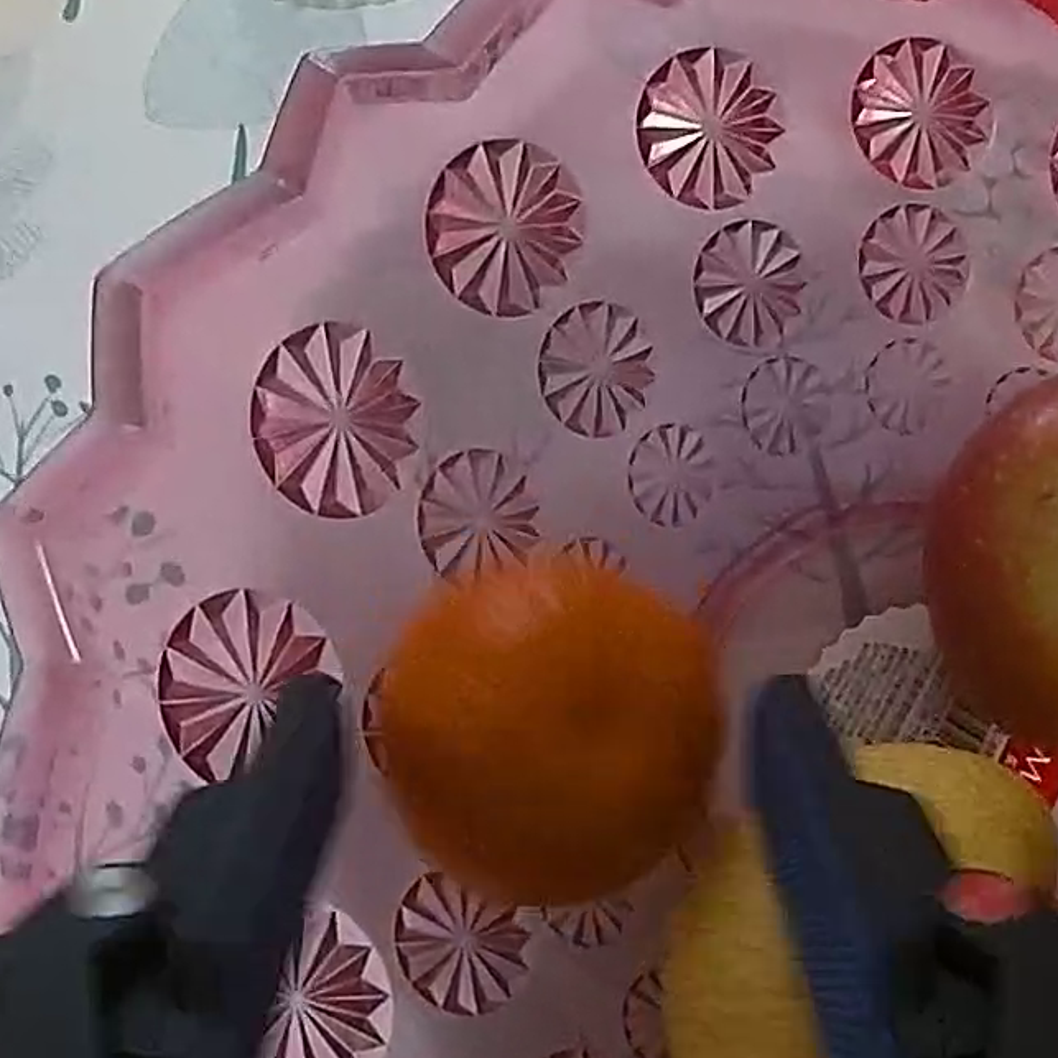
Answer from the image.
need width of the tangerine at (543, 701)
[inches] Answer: 1.5 in.
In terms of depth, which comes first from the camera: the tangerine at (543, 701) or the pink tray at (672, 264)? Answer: The tangerine.
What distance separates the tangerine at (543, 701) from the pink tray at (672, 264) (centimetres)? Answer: 10.3 cm.
